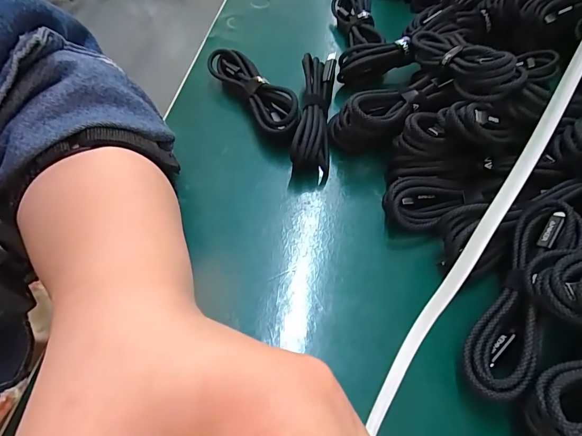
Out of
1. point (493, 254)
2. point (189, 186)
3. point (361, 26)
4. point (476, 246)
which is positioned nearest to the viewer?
point (476, 246)

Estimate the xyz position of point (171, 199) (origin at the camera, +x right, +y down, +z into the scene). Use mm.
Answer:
(-64, -10, 193)

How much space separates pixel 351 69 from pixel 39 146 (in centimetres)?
23.4

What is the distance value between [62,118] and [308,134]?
14.3 cm

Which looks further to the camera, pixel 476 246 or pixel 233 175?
pixel 233 175

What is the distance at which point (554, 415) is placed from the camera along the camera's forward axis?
14.6 cm

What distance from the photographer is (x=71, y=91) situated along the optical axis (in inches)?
7.27

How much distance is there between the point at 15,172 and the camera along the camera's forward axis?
6.82 inches

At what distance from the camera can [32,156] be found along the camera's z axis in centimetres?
17.2

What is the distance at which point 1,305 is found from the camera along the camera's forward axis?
15.8 cm

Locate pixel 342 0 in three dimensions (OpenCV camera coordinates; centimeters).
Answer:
(5.4, -22.8, 37.9)

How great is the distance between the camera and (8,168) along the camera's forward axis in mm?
173

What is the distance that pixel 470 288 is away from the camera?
216mm

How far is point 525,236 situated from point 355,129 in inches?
4.82

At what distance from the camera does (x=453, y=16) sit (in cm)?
31.0

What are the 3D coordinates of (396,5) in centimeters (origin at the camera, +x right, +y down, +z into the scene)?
(12.2, -24.7, 41.9)

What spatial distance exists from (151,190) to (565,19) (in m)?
0.365

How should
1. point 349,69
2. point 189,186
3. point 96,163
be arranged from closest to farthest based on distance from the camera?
point 96,163 < point 189,186 < point 349,69

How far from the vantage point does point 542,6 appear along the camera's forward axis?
30.6 cm

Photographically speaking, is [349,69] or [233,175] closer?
[233,175]

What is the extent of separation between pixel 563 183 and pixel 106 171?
0.264 meters

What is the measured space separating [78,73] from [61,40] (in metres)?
0.025

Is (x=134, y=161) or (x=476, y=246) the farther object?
(x=134, y=161)
